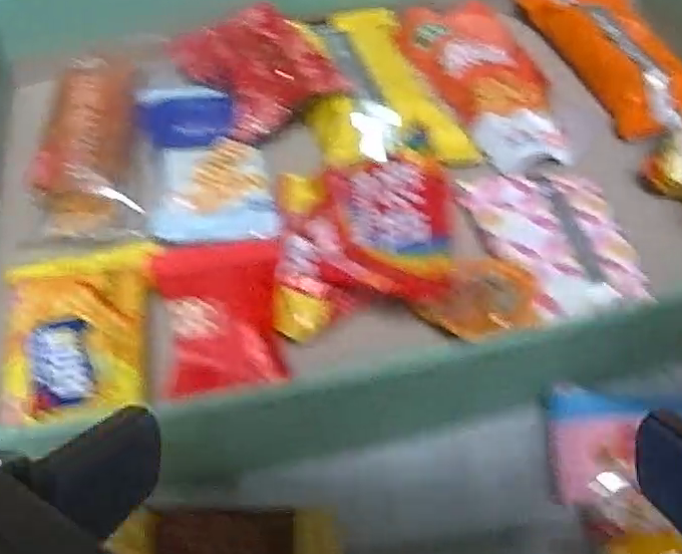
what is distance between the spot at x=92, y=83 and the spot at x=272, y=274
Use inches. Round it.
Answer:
approx 5 inches
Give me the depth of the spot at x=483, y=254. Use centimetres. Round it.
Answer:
Its depth is about 30 centimetres.
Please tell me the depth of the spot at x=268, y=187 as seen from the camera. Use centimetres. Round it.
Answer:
Close to 32 centimetres.
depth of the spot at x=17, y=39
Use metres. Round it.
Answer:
Roughly 0.34 metres.
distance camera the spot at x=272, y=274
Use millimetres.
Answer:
I'd say 272 millimetres.
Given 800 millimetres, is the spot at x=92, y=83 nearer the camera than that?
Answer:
yes
